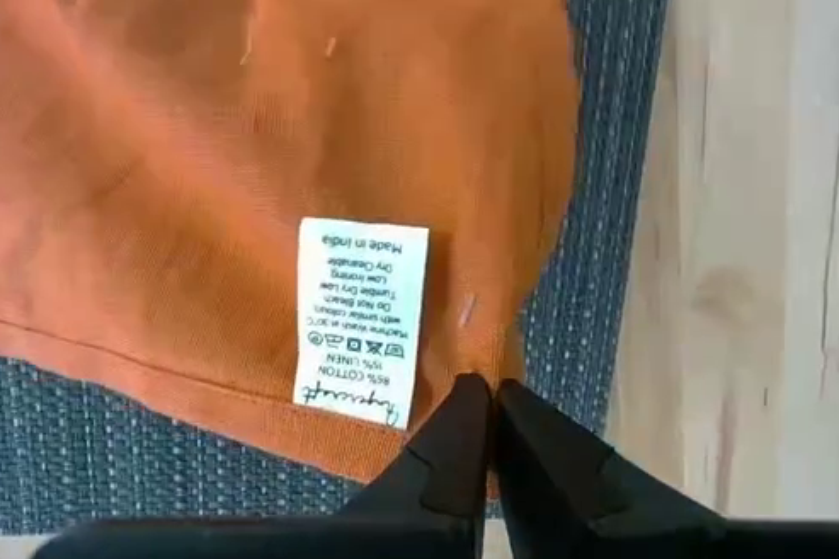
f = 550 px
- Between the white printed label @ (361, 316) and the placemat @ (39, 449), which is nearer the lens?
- The white printed label sits closer.
